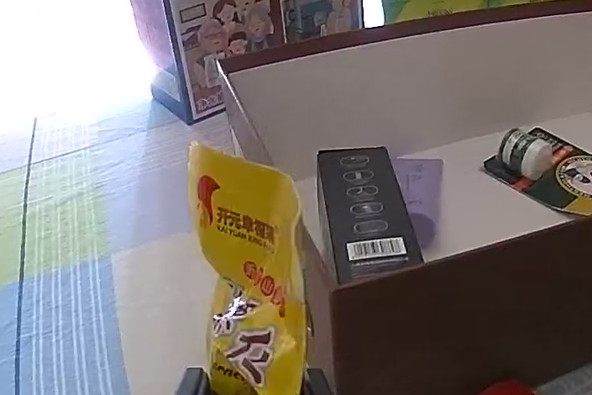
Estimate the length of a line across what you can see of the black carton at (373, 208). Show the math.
True size ≈ 4.6 cm
Edge pixels: (324, 219), (405, 202)
Size in the image = √((405 - 324)² + (219 - 202)²) = 83 px
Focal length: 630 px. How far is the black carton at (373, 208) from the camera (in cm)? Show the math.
Distance from the camera = focal length × true size / size in the image = 630 × 4.6 / 83 = 34.9 cm
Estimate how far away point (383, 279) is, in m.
0.237
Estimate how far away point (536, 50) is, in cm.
47.1
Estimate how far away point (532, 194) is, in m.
0.443
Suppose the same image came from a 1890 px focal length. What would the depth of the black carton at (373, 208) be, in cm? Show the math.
Distance from the camera = focal length × true size / size in the image = 1890 × 4.6 / 83 = 104.7 cm
